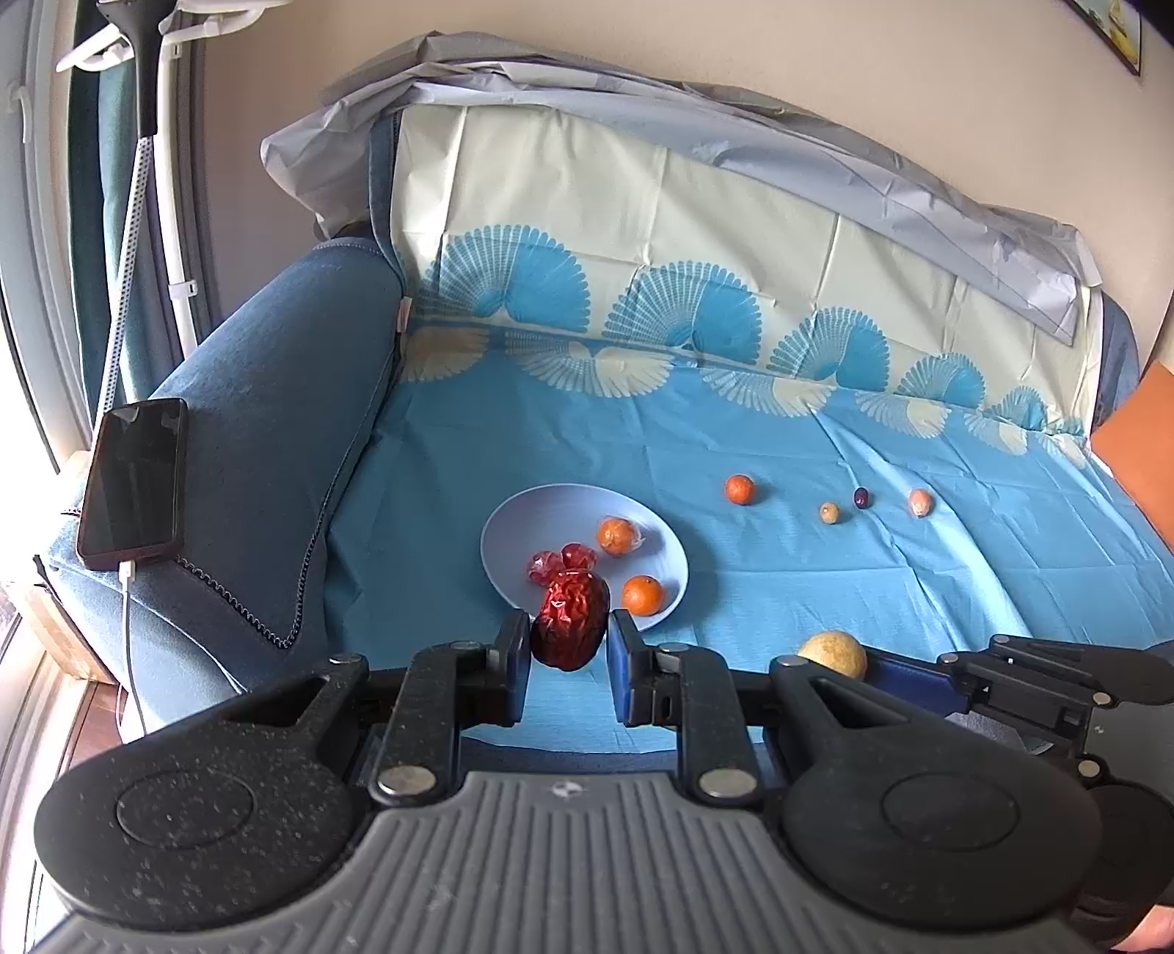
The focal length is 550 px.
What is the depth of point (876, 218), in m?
0.750
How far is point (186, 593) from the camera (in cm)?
26.8
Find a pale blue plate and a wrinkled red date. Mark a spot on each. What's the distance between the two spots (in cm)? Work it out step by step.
Pale blue plate: at (552, 514), depth: about 56.3 cm
Wrinkled red date: at (569, 627), depth: about 13.6 cm
Difference in the image plane: about 2.2 cm
Depth difference = 56.3 - 13.6 = 42.7 cm
Straight-line distance = sqrt(difference in the image plane^2 + depth difference^2) = sqrt(2.2^2 + 42.7^2) = 42.8 cm
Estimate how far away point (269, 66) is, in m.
0.658
